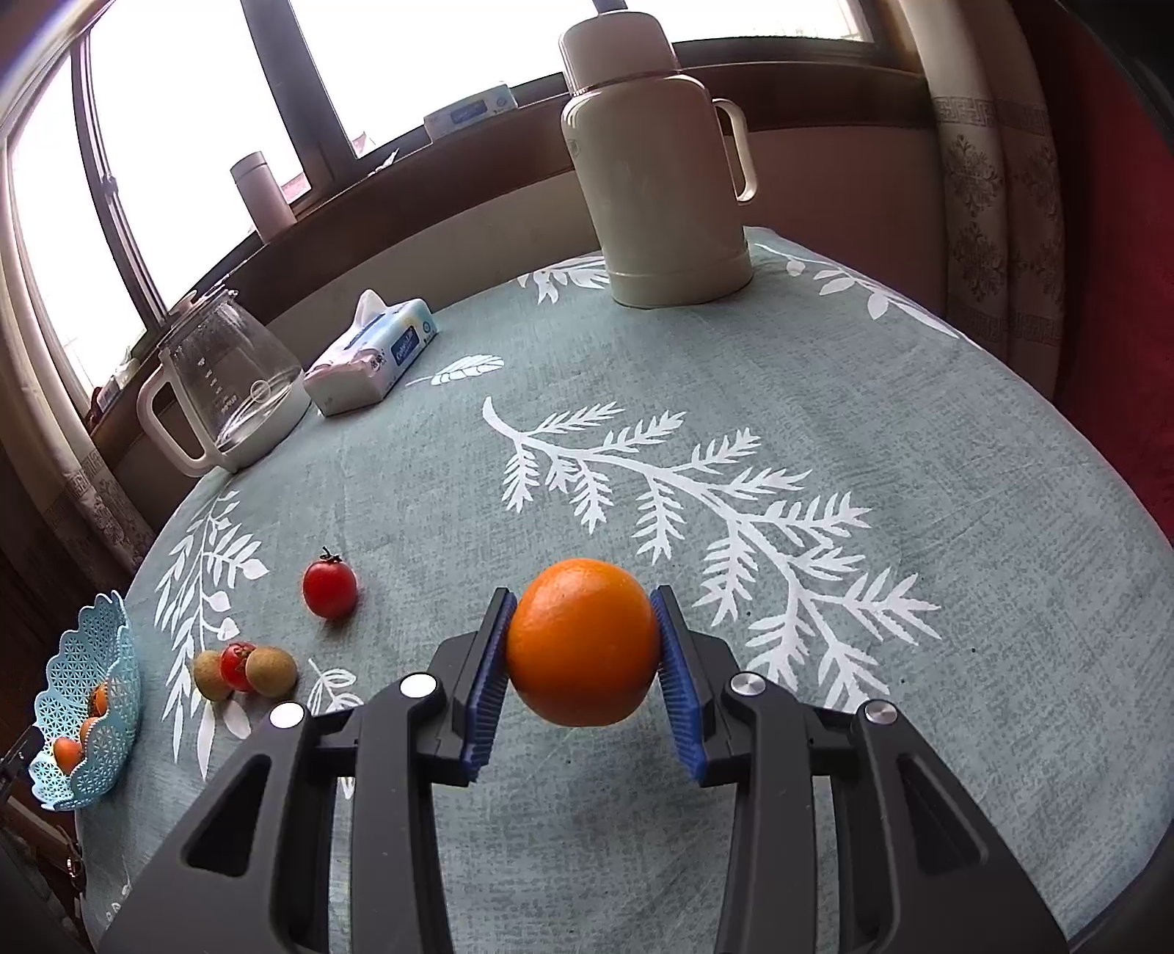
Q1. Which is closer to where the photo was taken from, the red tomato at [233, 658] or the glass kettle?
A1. The nearer one is the red tomato.

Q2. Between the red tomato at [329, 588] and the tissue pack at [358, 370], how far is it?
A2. Somewhere around 0.233 meters.

